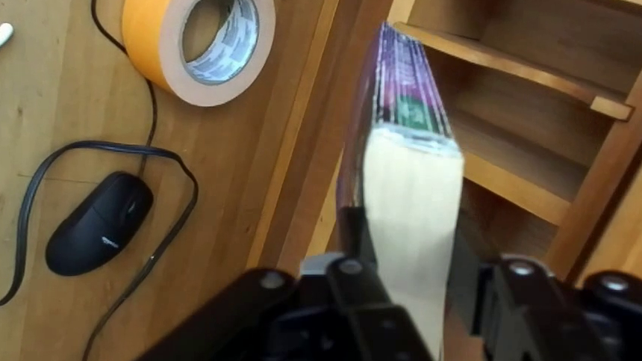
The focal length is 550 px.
Which way would a fan aimed from the mouse at the book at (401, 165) push the air, right or left as seen by the camera?
right
Suppose a depth sensor's output is colored so far things are bright and near things are dark. Which of the mouse or the book shows up darker?
the book
If the two objects were slid sideways until they lined up along the camera's line of sight, which would be blocked from view, the book or the mouse?
the mouse
One statement says the mouse is right of the image centre; another says it is left. Which should be rejected, the first or the second?
the first
